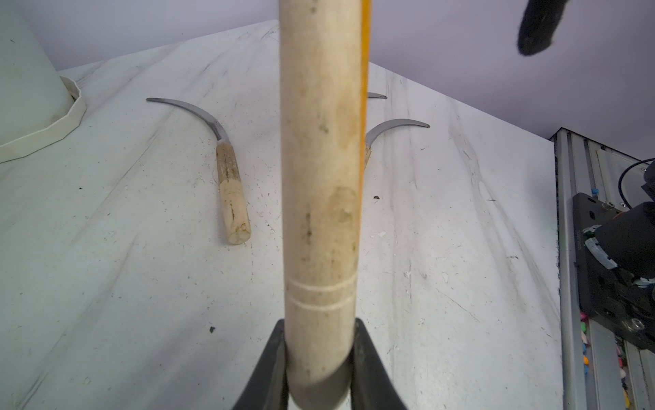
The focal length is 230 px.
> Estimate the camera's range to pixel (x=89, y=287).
0.187 meters.
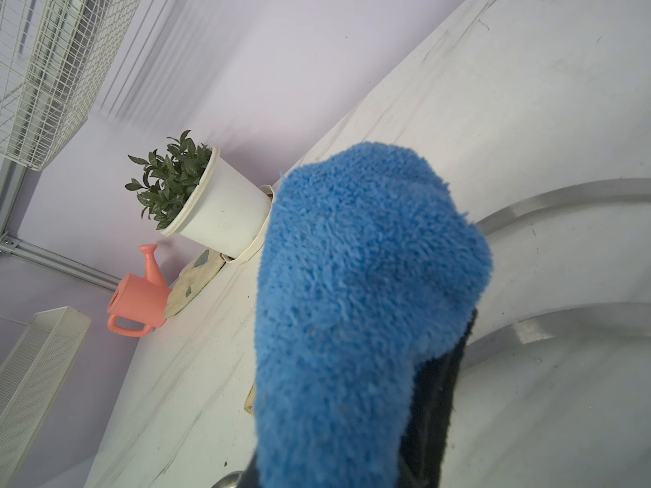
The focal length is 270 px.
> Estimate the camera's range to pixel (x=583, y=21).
0.249 meters.
